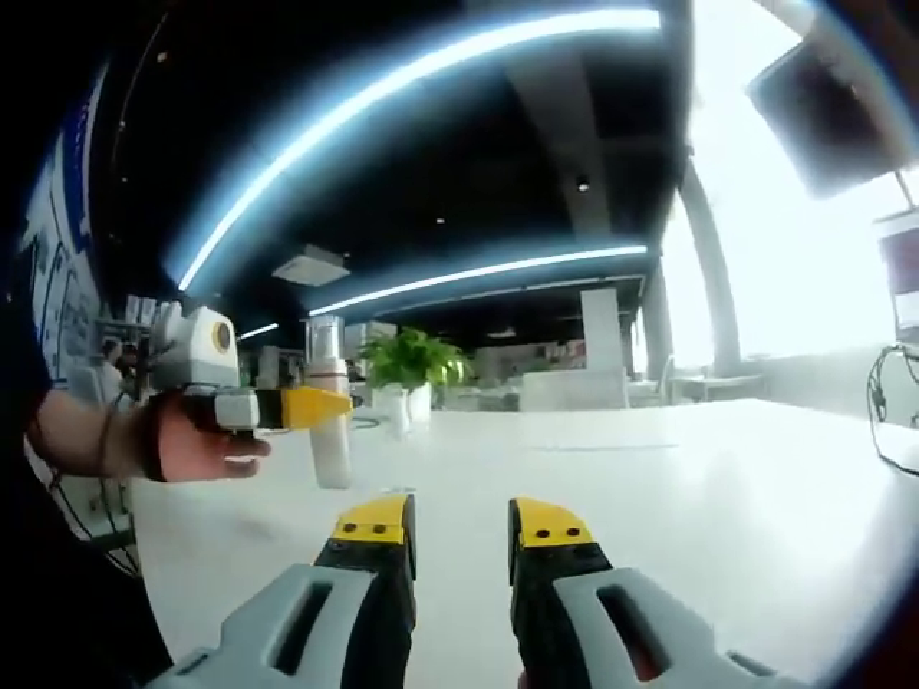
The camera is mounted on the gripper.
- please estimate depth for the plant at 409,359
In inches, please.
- about 37.1 in
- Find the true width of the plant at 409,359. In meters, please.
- about 0.189 m
